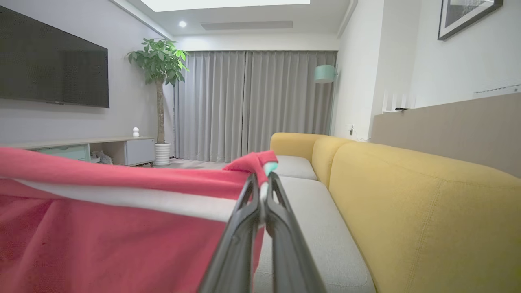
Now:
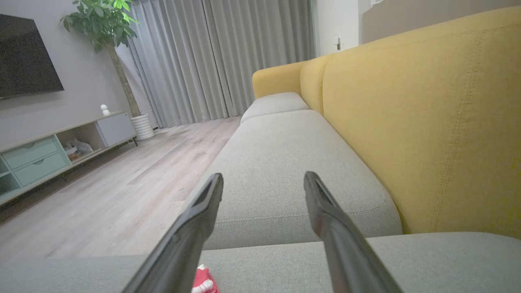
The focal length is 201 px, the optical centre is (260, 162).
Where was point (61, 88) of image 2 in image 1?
[106, 106]
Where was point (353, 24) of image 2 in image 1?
[365, 120]
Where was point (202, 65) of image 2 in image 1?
[230, 115]
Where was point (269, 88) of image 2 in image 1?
[284, 149]
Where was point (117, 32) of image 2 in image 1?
[169, 74]
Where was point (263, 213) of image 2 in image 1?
[269, 268]
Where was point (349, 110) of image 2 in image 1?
[350, 195]
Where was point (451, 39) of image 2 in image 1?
[423, 177]
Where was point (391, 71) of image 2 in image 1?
[384, 181]
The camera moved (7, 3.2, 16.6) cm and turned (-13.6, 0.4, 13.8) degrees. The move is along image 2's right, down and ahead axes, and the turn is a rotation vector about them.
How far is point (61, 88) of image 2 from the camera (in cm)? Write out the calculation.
In image 1: (106, 106)
Lens distortion: too large to triangulate
Depth: about 204.9 cm
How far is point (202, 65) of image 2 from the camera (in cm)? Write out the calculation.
In image 1: (230, 115)
Lens distortion: small
Corrected for the turn = (230, 115) rotated by (13.6, -0.4, -13.8) degrees = (209, 71)
Shift in x = 209 - 202 = 7 px, too small to triangulate
Depth: about 325.8 cm
